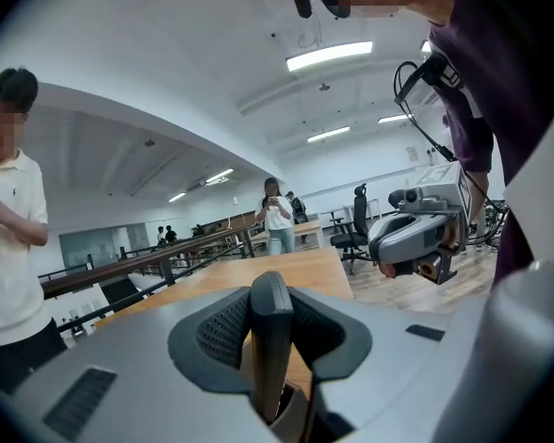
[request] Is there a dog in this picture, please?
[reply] No, there is no dog in view.
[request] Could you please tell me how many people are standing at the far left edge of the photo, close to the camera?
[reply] One person
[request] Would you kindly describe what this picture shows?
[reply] A wide-angle view past dark gripper jaws shows a bright indoor room with a wooden surface, a railing, a black office chair, several people and a grey handheld device on the right.
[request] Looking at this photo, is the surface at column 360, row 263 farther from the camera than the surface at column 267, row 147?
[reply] no
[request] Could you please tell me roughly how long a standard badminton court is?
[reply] About 13.4 metres
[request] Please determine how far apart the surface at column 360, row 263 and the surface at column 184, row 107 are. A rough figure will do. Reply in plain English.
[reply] The real-world distance between the surface at column 360, row 263 and the surface at column 184, row 107 is approximately 11 feet.
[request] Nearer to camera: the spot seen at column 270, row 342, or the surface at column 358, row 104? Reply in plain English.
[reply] Comparing how far the spot seen at column 270, row 342 and the surface at column 358, row 104 are from the camera, the nearer is the spot seen at column 270, row 342.
